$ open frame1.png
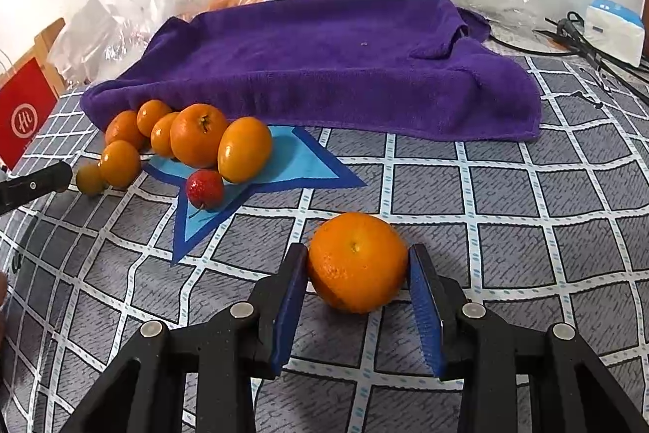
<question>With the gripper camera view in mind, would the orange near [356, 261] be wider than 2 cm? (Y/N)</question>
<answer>Y</answer>
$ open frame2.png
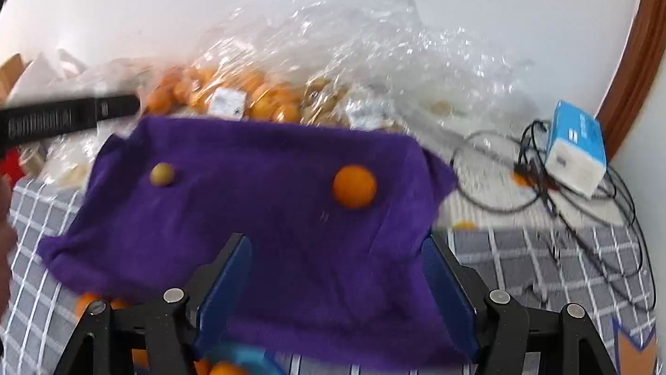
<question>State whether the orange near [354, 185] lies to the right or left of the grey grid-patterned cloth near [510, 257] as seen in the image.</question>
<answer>Left</answer>
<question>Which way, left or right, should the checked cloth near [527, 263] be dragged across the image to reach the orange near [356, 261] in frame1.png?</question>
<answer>Left</answer>
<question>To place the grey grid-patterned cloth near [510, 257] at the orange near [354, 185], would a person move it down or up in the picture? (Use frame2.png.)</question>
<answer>Up</answer>
